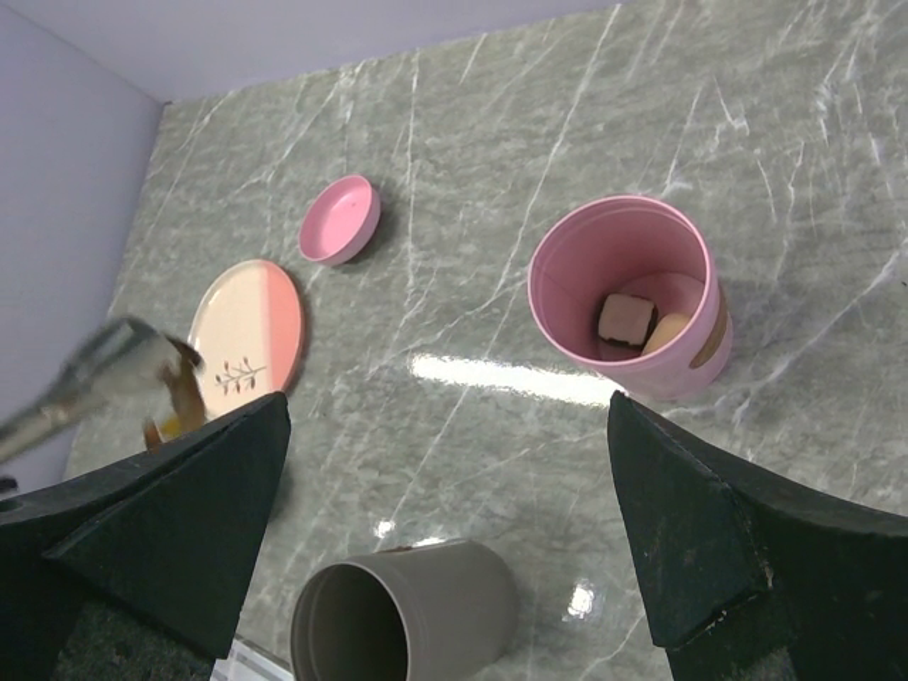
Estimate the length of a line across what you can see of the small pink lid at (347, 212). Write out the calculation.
Physical size ≈ 11.0 cm
Edges: (312, 260), (369, 184)
Size in pixels = √((369 − 312)² + (260 − 184)²) = 95 px
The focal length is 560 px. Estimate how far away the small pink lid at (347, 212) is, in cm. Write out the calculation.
Depth = focal length × physical size / size in pixels = 560 × 11.0 / 95 = 64.8 cm
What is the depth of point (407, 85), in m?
0.661
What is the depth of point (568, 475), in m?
0.469
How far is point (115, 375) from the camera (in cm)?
30.7
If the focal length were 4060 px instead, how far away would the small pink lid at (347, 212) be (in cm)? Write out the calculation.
Depth = focal length × physical size / size in pixels = 4060 × 11.0 / 95 = 470.1 cm
